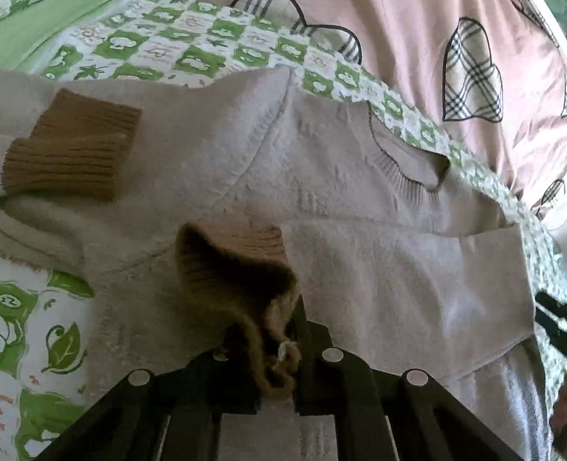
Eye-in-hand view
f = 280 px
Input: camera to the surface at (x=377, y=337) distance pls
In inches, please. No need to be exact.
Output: In camera coordinates, the surface at (x=377, y=337) has a depth of 6 in.
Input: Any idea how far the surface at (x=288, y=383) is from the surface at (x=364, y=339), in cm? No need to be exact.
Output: Taking depth into account, the surface at (x=288, y=383) and the surface at (x=364, y=339) are 9 cm apart.
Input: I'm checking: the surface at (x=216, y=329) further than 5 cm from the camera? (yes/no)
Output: Yes
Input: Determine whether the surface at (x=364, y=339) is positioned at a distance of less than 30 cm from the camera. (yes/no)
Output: Yes
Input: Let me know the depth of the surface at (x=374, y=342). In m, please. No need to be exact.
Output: Along the camera's viewing axis, the surface at (x=374, y=342) is 0.15 m out.
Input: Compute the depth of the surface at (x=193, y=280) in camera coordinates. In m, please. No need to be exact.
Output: The distance between the lens and the surface at (x=193, y=280) is 0.11 m.
